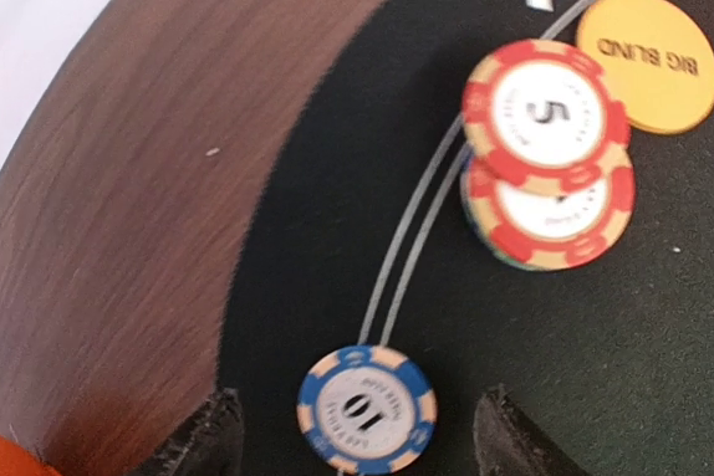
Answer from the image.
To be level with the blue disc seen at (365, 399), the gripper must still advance 13mm.
